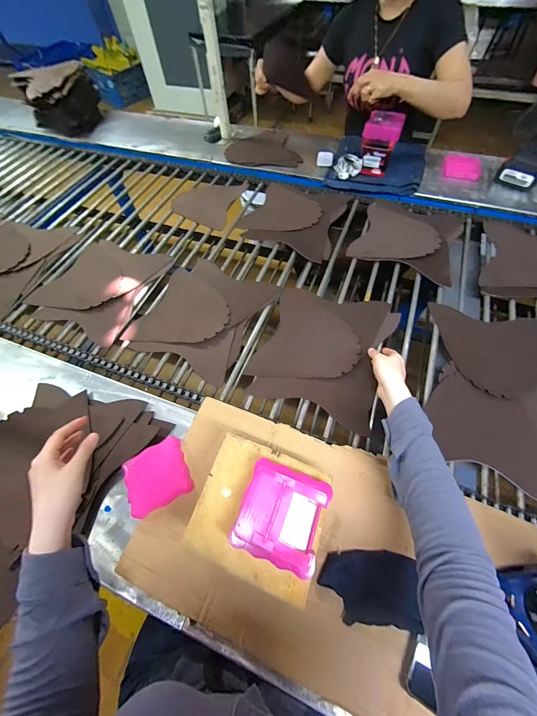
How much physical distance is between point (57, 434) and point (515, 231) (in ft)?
3.914

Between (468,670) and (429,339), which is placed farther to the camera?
(429,339)

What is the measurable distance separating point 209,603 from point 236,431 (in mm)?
254

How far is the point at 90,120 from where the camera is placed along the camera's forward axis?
3.819ft

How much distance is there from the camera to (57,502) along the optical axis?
338 millimetres

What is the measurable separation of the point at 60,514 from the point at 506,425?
0.744 metres

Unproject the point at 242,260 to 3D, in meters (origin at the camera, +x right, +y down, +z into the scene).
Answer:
(-0.075, -0.282, 0.786)

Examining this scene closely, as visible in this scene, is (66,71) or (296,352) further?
(66,71)

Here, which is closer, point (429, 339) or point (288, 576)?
point (288, 576)

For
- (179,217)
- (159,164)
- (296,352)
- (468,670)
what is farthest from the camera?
(159,164)

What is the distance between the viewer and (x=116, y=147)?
114.1 cm

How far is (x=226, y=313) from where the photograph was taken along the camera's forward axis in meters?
0.687

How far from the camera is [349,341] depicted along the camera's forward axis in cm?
61.9

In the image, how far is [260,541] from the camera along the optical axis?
12.90 inches

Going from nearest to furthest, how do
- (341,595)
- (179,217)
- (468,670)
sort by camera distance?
(468,670), (341,595), (179,217)

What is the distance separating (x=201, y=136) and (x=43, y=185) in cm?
62.3

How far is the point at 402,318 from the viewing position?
0.659 m

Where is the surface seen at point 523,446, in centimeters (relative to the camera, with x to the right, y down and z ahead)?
(47.7, 16.5, 51.1)

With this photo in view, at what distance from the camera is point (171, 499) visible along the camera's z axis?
1.536 feet

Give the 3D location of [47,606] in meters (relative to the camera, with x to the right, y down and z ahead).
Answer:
(-0.246, 0.277, 0.304)

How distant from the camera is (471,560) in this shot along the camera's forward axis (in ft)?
0.959

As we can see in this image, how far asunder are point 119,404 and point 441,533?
0.585 m

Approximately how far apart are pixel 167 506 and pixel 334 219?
0.867m
